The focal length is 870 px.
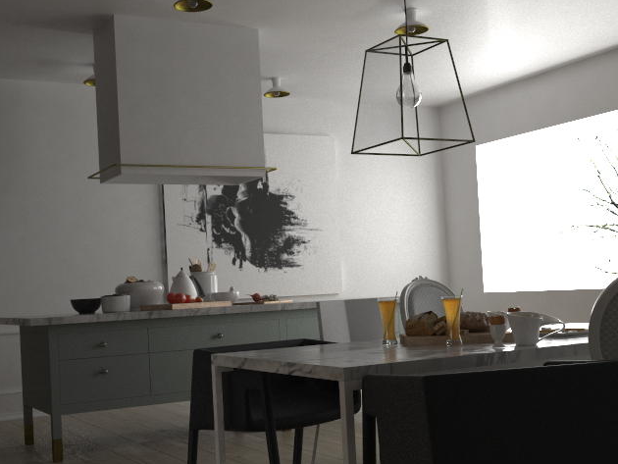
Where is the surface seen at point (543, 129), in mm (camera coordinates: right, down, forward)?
(1838, -796, 6972)

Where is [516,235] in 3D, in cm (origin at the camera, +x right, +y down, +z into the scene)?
(182, 4, 774)

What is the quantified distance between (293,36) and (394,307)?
288 centimetres

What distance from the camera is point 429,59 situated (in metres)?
6.27

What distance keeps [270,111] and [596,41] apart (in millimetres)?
2510

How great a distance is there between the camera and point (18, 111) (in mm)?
6084

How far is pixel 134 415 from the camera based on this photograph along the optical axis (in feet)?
19.0

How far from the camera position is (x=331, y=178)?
731 cm

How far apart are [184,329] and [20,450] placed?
112 cm

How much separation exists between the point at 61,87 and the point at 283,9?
2.10m

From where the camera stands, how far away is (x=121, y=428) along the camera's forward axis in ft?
17.2

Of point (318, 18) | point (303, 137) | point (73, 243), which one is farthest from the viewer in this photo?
point (303, 137)

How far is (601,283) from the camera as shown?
22.8 ft

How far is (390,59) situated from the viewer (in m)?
2.98

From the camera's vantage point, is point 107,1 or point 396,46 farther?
point 107,1

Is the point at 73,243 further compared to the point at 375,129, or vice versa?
the point at 73,243

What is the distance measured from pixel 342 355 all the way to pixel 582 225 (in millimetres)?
4887

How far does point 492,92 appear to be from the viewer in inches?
291

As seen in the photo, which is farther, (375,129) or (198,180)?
(198,180)

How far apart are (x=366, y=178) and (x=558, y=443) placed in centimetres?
565

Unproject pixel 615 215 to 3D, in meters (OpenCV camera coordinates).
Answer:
(2.35, -0.12, 6.83)

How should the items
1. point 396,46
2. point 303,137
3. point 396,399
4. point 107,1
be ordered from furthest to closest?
point 303,137 → point 107,1 → point 396,46 → point 396,399

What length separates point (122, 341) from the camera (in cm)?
442
